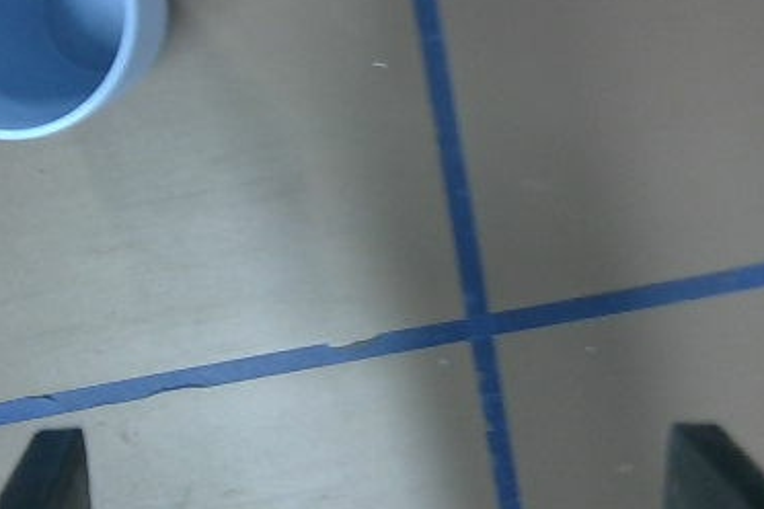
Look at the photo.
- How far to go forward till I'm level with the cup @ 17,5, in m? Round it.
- 0.23 metres.
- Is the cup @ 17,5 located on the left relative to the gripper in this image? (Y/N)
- Y.
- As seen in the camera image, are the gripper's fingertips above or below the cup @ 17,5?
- Below.
